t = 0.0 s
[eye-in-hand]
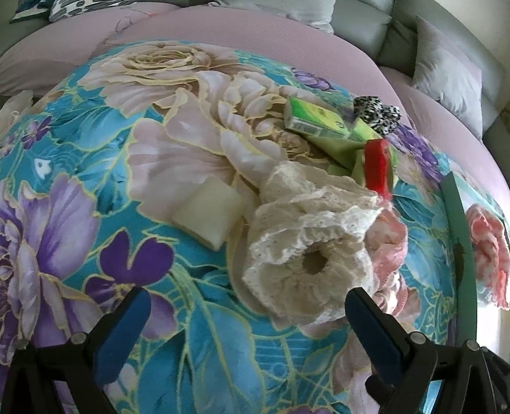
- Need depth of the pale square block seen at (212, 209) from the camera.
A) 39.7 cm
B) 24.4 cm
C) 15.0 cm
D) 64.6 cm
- C)
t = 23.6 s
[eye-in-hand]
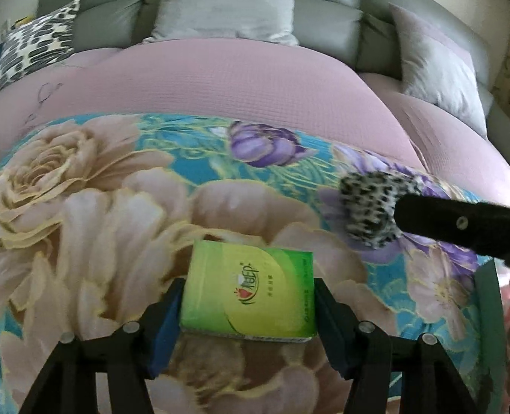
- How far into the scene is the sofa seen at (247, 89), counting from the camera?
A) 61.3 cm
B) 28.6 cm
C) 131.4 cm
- B)
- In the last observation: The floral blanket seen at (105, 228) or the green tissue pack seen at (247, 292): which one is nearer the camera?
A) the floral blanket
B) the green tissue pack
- B)
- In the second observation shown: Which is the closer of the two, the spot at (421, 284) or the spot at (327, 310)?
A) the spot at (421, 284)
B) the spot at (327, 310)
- B)
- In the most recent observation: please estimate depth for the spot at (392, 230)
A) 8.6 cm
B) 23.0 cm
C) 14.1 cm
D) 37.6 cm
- C)
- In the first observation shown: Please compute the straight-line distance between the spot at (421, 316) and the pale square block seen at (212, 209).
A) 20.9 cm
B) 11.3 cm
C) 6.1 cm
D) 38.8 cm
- A)
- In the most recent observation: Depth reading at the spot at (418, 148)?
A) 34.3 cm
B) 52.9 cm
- A)
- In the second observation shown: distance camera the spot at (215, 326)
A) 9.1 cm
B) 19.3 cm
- A)
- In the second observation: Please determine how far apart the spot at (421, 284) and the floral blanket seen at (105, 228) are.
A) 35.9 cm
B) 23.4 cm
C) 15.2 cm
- B)
